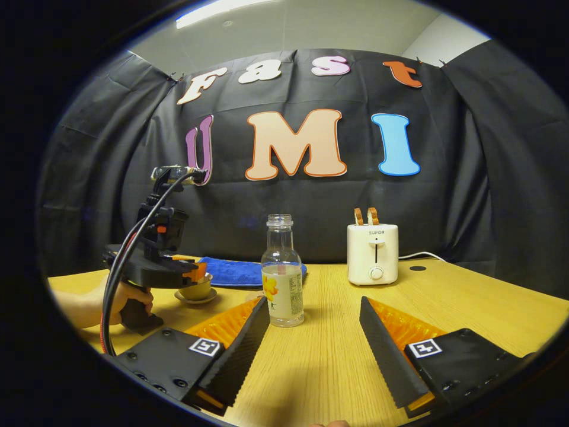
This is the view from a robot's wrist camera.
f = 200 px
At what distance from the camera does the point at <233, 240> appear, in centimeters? around 75.1 centimeters
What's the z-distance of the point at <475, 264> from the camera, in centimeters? around 42.8 centimeters
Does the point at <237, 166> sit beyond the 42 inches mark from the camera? no
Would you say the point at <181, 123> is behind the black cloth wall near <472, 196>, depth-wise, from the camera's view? yes
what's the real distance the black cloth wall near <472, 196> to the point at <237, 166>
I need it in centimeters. around 97.4 centimeters
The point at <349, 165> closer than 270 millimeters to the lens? no
